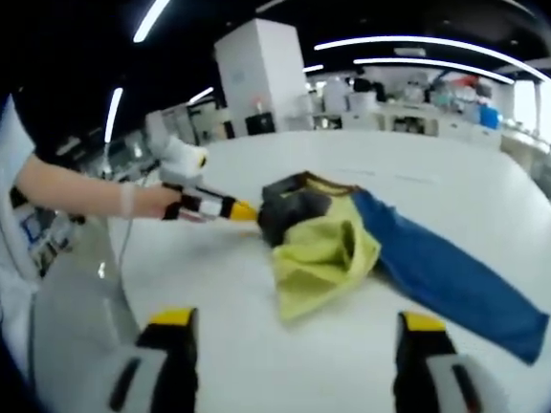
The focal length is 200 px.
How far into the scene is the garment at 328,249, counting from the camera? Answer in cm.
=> It's roughly 22.4 cm from the lens.
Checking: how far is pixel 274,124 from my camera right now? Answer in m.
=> It's about 2.662 m away.
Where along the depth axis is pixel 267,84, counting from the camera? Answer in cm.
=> About 243.0 cm.
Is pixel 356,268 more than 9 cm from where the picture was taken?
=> Yes.
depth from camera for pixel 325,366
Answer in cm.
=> Somewhere near 14.1 cm.
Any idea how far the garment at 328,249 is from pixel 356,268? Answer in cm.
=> About 4.2 cm.
